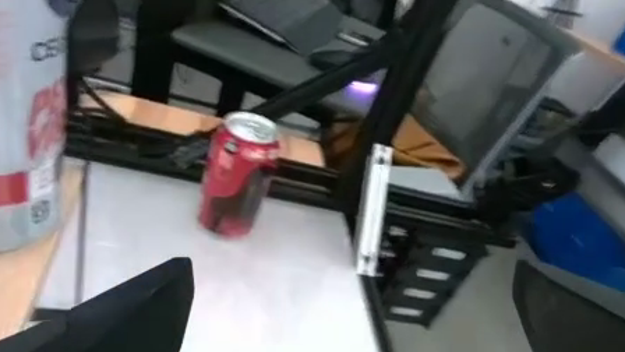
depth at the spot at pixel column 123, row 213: 45.6 centimeters.
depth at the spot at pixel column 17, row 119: 16.9 centimeters.
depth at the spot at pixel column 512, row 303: 196.0 centimeters.
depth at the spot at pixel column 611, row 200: 229.6 centimeters.
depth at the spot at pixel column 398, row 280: 65.8 centimeters.
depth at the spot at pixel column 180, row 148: 51.9 centimeters.
